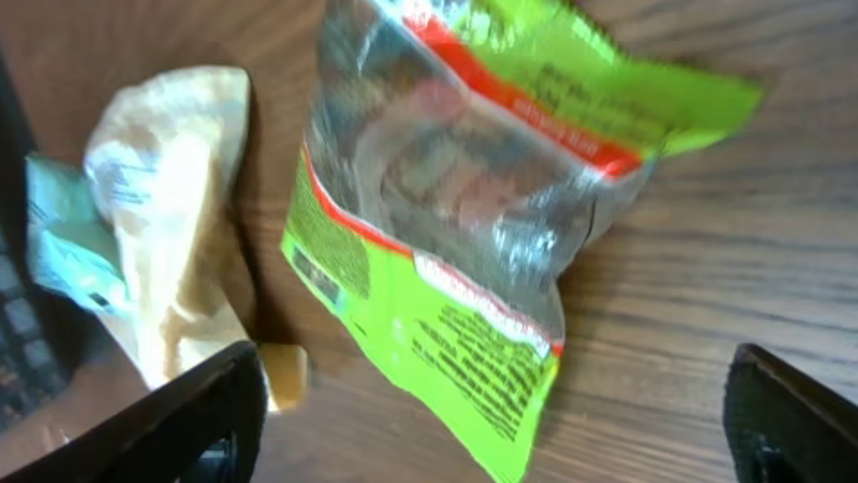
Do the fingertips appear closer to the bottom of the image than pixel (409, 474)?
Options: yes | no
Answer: no
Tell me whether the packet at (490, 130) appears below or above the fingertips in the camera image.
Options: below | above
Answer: above
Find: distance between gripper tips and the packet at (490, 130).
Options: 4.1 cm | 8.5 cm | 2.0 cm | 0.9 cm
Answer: 8.5 cm
